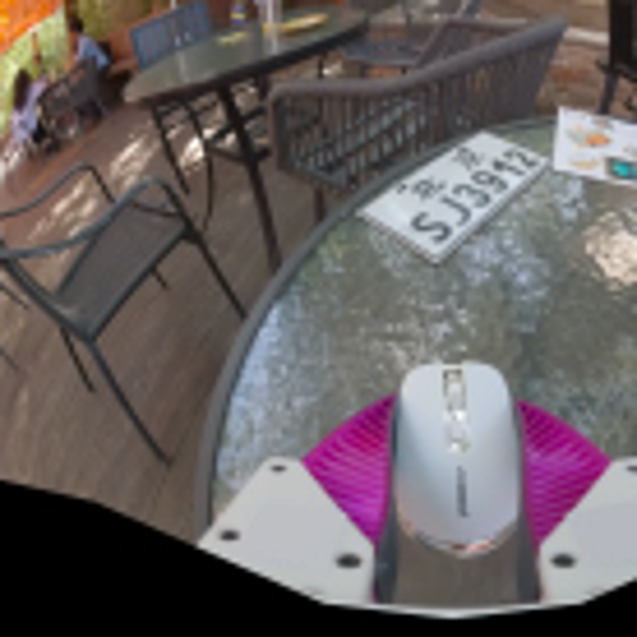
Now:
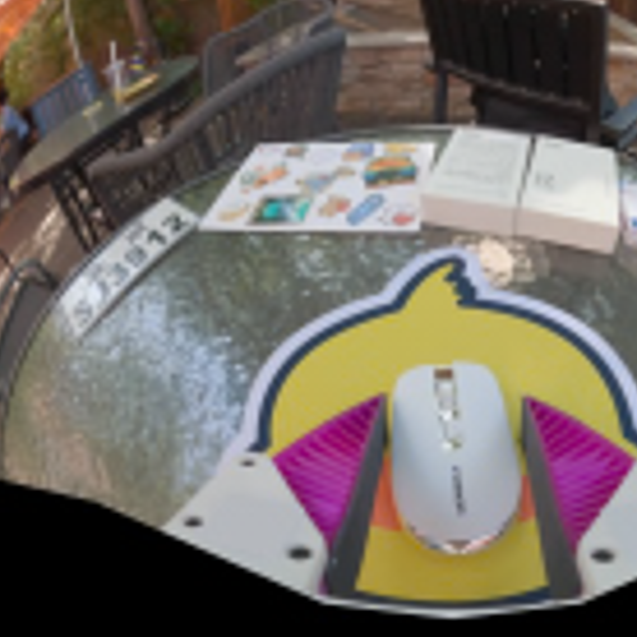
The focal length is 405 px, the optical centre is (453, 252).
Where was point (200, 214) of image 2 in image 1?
[545, 157]
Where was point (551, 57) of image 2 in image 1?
out of view
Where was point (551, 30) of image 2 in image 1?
out of view
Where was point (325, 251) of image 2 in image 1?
out of view
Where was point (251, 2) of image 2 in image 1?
out of view
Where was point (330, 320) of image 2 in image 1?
out of view
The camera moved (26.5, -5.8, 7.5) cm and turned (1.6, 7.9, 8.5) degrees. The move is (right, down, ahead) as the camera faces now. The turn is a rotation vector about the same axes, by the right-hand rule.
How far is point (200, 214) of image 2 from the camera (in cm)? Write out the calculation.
Match in image 1: (545, 157)
Lens distortion: too large to triangulate
Depth by eye ≈ 33.0 cm
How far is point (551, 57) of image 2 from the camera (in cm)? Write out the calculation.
Match in image 1: out of view, so can't triangulate
Depth by eye ≈ 70.9 cm
